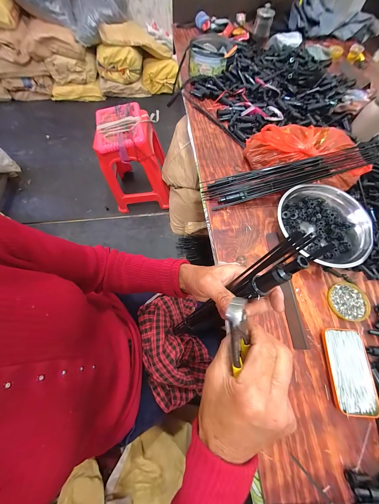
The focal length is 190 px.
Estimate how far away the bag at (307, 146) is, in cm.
52.6
